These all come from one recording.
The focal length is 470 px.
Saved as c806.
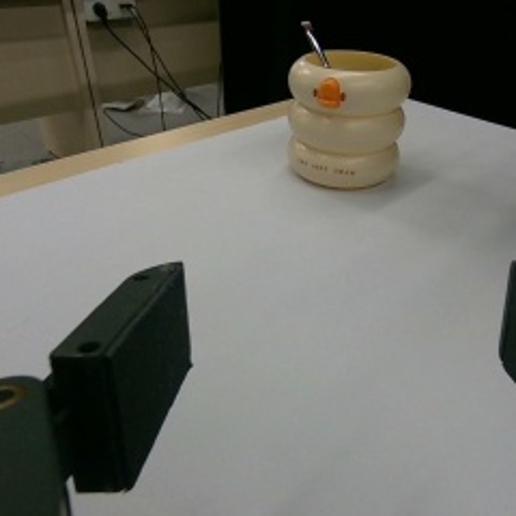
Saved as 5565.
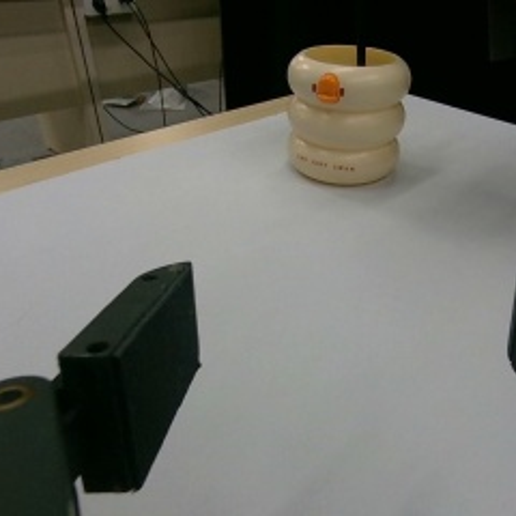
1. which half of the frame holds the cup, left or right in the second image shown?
right
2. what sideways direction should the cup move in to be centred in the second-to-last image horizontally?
left
